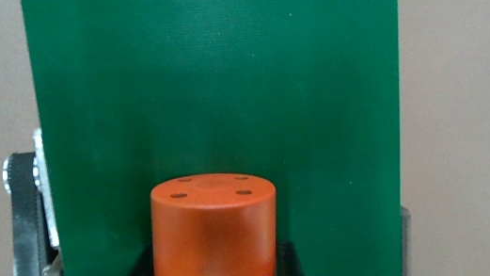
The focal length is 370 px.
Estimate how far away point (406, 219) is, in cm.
17.3
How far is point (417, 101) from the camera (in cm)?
24.5
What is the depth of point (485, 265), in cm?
27.3
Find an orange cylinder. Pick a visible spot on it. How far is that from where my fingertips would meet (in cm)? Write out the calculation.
Where the fingertips would meet: at (219, 260), depth ≈ 16.4 cm
Orange cylinder: at (213, 219), depth ≈ 11.6 cm
Ahead = object depth - fingertip depth = 11.6 - 16.4 = -4.8 cm
Right of the fingertips ≈ 0.1 cm
Down from the fingertips ≈ -3.1 cm
Distance = sqrt(ahead^2 + right^2 + down^2) = sqrt((-4.8)^2 + 0.1^2 + (-3.1)^2) = 5.7 cm
